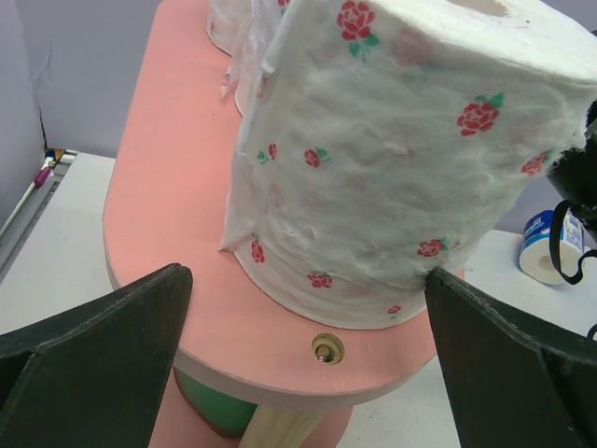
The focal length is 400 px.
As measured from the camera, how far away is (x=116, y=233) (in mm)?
165

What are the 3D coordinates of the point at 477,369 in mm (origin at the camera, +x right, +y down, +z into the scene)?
(45, 36, 98)

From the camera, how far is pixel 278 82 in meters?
0.105

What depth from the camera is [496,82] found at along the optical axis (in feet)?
0.278

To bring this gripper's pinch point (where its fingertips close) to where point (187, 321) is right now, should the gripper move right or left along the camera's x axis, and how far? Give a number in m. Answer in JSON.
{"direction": "left", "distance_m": 0.043}

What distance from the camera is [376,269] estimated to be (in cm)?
13.2

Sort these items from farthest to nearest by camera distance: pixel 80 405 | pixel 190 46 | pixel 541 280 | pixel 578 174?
pixel 541 280
pixel 190 46
pixel 578 174
pixel 80 405

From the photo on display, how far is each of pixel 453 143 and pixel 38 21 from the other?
25.97 inches

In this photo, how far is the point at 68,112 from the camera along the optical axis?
66.4 centimetres

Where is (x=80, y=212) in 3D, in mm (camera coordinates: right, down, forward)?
(-325, -17, 619)

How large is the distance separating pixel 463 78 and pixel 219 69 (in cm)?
22.1

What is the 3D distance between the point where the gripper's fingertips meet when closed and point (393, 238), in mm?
41

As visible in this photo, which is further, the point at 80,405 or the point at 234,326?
the point at 234,326

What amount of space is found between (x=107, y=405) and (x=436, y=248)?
0.100 meters

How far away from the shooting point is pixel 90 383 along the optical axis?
89mm

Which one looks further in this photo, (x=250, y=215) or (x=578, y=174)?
(x=578, y=174)

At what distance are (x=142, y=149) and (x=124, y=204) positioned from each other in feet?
0.126

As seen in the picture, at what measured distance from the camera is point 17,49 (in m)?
0.569

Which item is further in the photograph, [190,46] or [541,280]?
[541,280]

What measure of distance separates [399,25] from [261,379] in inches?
4.60

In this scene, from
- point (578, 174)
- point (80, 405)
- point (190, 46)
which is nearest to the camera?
point (80, 405)

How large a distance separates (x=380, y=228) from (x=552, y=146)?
0.166 ft

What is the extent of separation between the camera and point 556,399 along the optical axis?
65mm

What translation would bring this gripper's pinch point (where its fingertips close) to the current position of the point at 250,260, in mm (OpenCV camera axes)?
(-21, -4, 10)

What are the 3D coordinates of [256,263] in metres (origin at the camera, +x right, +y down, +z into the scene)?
(-0.016, 0.015, 0.156)

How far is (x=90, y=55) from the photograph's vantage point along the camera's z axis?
59.8 centimetres

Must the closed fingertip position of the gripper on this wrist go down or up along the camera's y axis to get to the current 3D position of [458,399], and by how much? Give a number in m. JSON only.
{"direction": "down", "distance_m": 0.031}
